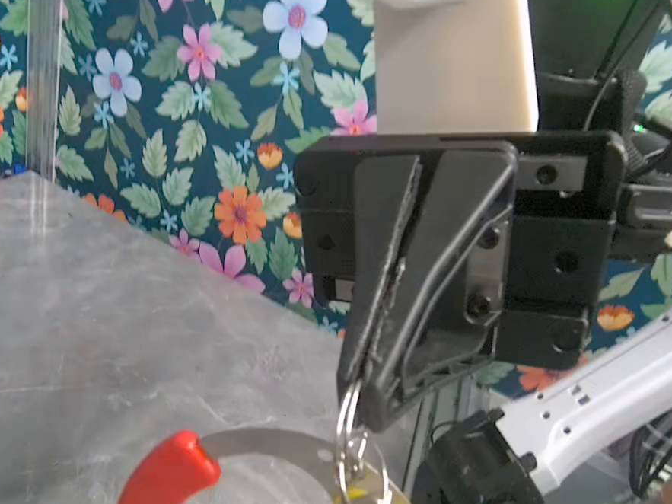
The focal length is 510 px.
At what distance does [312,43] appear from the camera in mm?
689

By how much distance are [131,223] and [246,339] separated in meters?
0.346

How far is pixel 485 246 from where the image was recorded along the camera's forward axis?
0.158 m

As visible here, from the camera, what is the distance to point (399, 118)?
0.178 metres

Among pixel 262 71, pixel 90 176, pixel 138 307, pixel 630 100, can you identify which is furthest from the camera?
pixel 90 176

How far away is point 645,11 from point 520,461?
0.308 meters

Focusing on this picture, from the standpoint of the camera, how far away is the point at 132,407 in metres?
0.499

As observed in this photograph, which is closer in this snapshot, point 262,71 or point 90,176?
point 262,71

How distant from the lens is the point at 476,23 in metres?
0.155

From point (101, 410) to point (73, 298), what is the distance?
0.584ft

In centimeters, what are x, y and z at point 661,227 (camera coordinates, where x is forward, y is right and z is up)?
(25.5, 14.5, 0.8)

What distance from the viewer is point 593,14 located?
213 millimetres

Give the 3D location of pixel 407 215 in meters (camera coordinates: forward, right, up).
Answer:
(0.146, 0.018, 0.008)

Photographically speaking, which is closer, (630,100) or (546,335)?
(546,335)

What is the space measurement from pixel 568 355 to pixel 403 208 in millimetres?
76

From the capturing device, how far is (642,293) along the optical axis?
0.682m

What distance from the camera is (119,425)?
477 millimetres
